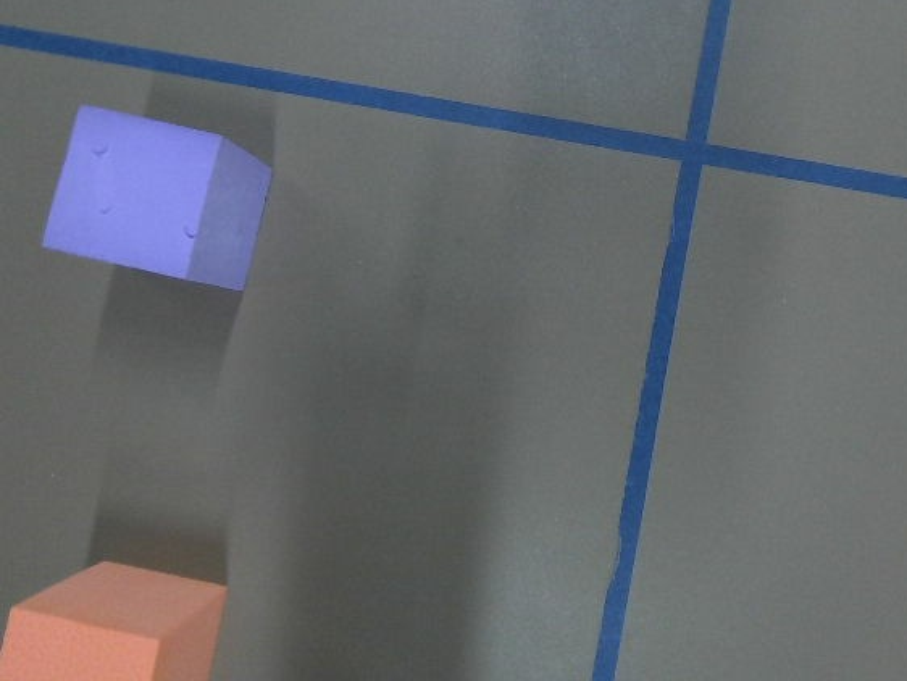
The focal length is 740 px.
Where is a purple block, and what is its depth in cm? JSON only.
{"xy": [158, 197], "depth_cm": 29.9}
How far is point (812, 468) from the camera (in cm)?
34.7
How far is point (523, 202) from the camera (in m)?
0.358
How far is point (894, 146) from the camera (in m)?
0.356
